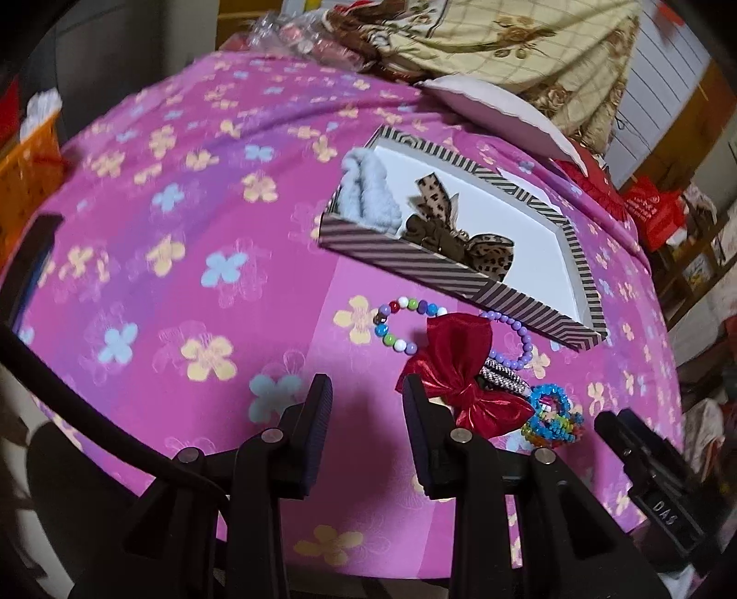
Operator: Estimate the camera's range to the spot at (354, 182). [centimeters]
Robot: Depth: 22.8 centimeters.
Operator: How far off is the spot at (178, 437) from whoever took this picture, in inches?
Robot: Roughly 5.7 inches.
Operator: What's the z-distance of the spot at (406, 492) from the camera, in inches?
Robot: That's 6.6 inches.
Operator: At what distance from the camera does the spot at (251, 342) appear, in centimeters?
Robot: Estimated at 19.2 centimeters.
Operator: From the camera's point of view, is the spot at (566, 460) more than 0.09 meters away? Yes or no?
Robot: Yes
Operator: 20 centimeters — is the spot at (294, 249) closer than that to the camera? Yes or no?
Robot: No
